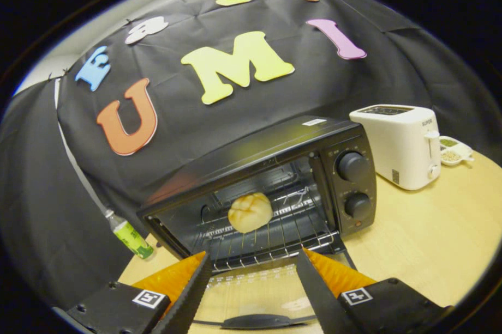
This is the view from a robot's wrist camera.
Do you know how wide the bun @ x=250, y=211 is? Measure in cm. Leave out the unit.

6.9

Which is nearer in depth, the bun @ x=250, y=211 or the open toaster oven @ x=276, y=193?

bun

